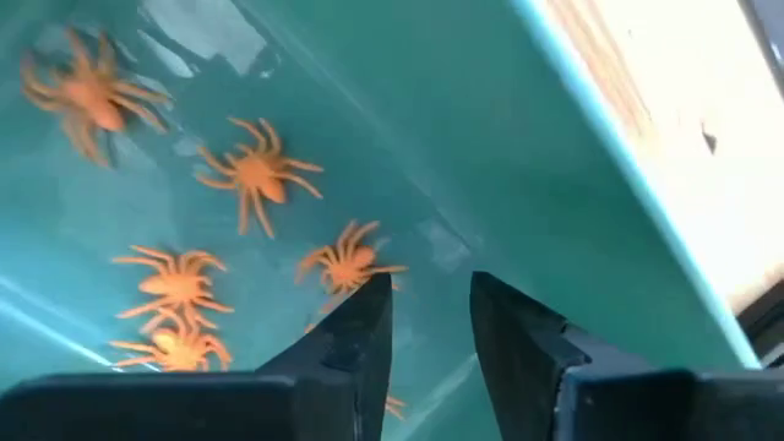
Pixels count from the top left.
gripper move toward the small orange spider at (x=180, y=349) = Left 8.1 cm; down 2.8 cm; forward 0.9 cm
vertical error from the gripper's centerline to the teal bin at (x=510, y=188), wrist view = Up 2.9 cm
the teal bin sideways distance from gripper = Right 1.7 cm
